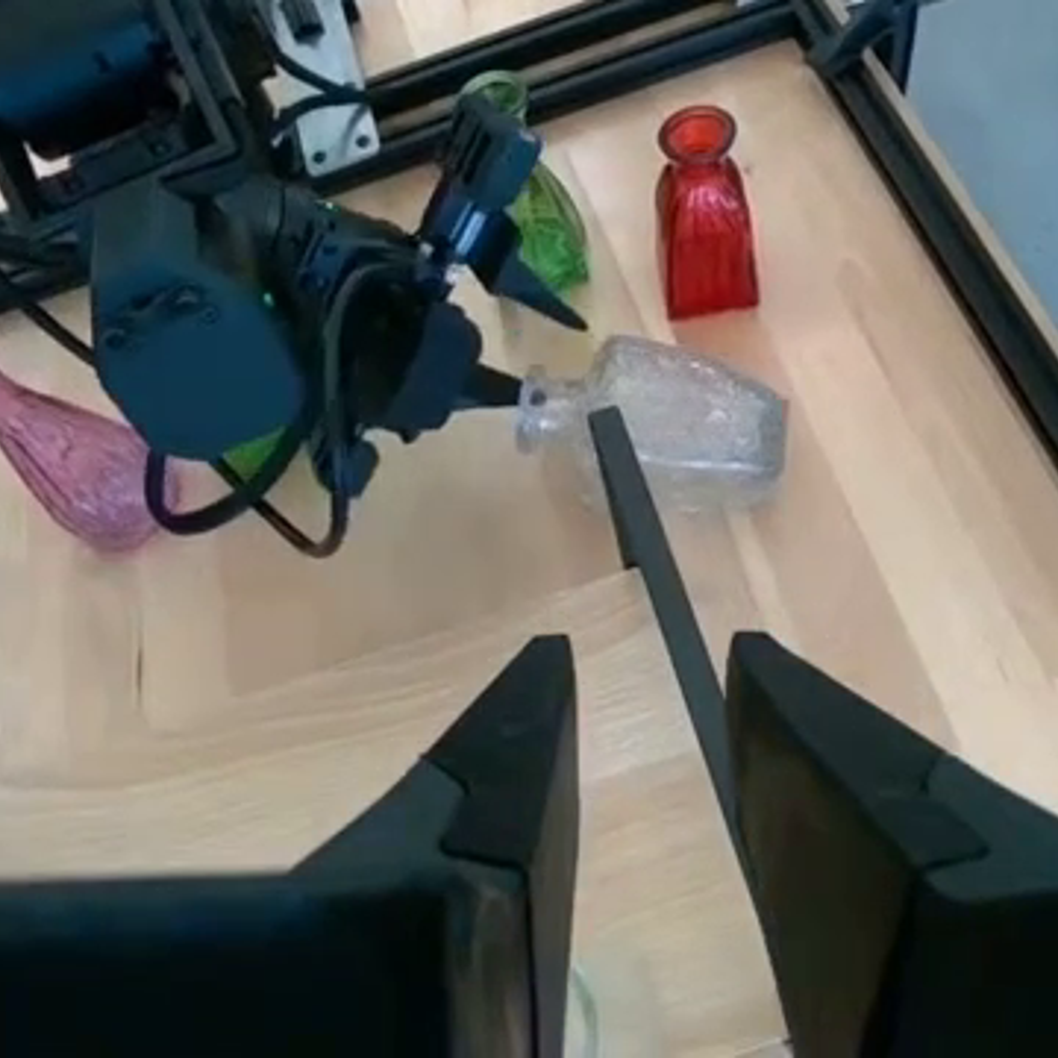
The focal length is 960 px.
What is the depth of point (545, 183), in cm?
53.8
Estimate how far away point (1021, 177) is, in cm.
156.3
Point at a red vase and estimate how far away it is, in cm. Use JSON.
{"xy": [706, 233], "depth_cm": 49.2}
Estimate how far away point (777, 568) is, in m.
0.469
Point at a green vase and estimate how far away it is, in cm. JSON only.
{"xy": [542, 210], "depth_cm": 54.1}
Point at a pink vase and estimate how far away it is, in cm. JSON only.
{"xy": [80, 454], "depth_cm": 49.9}
